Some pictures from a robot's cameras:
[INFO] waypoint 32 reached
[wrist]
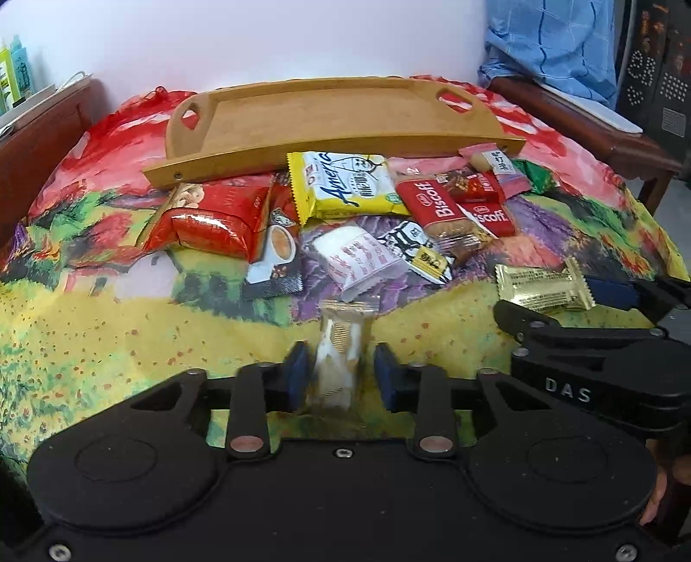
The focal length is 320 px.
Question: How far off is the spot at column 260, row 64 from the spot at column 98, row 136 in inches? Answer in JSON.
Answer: {"result_in": 14.9}

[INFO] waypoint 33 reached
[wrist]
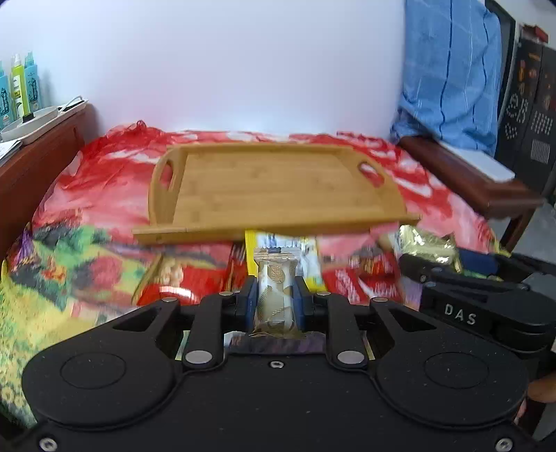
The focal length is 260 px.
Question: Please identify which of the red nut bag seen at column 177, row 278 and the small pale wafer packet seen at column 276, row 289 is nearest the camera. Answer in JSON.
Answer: {"result": "small pale wafer packet"}

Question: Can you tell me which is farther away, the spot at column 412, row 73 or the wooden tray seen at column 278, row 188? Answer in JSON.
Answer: {"result": "spot at column 412, row 73"}

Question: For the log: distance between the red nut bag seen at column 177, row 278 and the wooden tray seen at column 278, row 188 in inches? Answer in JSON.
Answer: {"result_in": 8.7}

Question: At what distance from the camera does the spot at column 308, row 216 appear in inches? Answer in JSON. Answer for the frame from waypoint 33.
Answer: {"result_in": 13.2}

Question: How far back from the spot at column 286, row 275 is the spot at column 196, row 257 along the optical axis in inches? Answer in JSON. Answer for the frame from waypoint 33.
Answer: {"result_in": 4.9}

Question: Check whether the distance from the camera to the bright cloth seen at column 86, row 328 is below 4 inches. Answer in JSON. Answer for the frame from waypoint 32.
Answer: {"result": false}

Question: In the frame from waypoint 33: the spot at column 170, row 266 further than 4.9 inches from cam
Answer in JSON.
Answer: {"result": true}

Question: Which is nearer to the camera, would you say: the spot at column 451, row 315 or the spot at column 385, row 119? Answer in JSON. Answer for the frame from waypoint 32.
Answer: {"result": "spot at column 451, row 315"}

